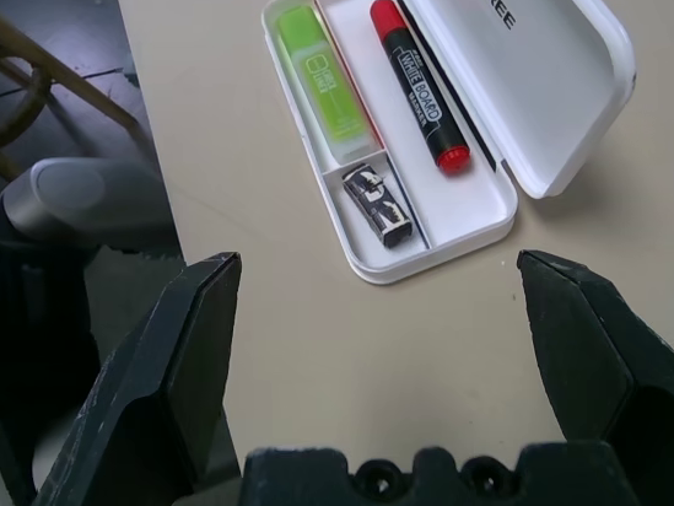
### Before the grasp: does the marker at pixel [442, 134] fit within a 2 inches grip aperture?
Yes.

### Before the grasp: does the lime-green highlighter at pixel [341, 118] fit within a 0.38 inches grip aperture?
No.

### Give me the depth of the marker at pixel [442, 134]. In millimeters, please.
243 millimeters.

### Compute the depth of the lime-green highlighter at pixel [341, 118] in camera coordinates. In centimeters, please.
26 centimeters.

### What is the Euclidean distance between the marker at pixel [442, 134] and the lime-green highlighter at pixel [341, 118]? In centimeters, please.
6 centimeters.

